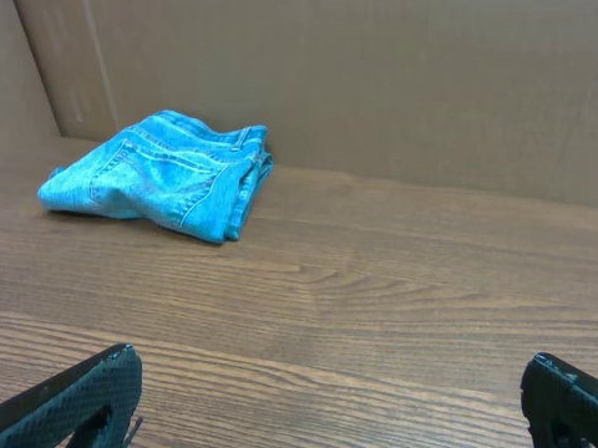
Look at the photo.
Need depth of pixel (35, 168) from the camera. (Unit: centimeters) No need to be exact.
I'd say 59 cm.
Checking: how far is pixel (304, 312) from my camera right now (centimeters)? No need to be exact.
Roughly 35 cm from the viewpoint.
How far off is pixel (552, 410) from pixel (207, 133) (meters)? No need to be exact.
They're about 0.56 m apart.
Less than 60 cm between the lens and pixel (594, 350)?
Yes.
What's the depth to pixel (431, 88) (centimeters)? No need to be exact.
Estimated at 52 cm.
